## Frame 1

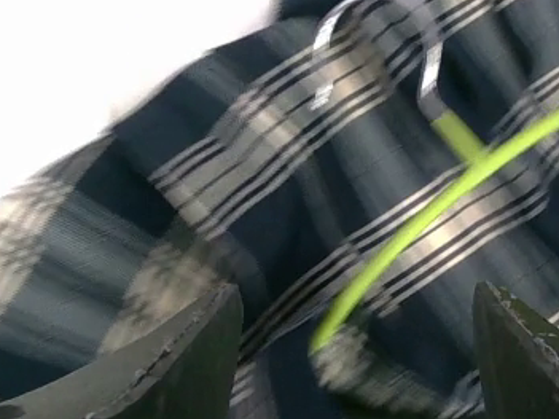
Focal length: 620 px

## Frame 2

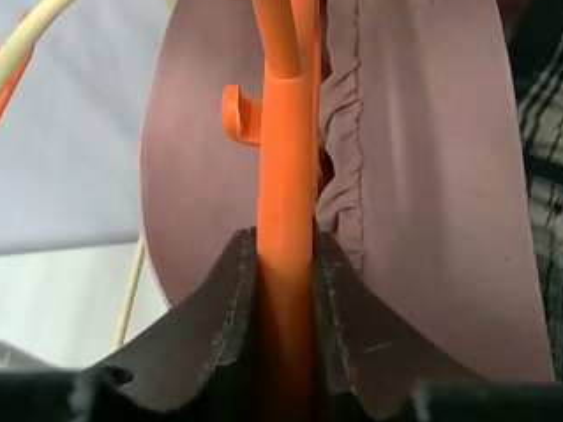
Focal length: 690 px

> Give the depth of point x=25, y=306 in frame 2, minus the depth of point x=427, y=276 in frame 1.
0.640 meters
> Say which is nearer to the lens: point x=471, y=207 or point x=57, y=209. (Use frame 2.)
point x=471, y=207
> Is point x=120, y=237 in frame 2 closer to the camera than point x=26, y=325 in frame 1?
no
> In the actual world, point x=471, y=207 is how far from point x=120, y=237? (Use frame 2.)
0.607 meters
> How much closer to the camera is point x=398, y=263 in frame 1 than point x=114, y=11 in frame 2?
0.217 meters
